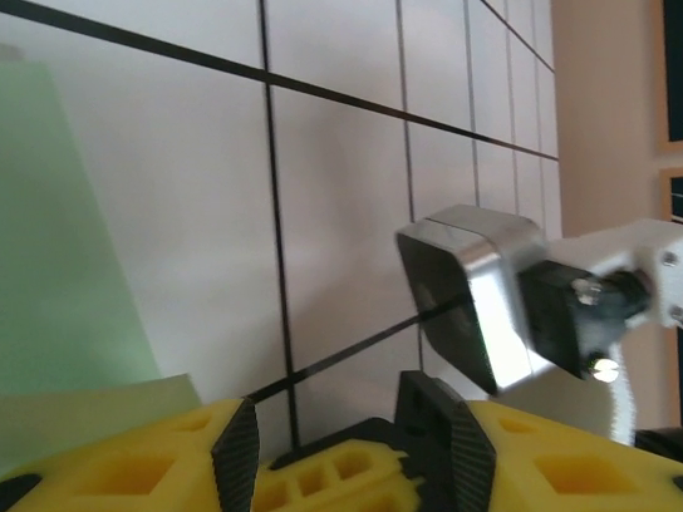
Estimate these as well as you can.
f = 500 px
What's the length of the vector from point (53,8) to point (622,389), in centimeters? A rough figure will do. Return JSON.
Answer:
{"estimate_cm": 16}
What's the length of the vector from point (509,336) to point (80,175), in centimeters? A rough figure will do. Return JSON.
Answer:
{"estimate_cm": 11}
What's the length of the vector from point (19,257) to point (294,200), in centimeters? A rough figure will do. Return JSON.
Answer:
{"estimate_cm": 9}
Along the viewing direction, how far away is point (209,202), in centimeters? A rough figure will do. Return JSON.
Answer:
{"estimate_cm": 14}
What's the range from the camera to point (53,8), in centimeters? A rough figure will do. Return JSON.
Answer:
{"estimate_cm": 10}
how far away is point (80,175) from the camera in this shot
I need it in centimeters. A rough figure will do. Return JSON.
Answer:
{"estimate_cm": 11}
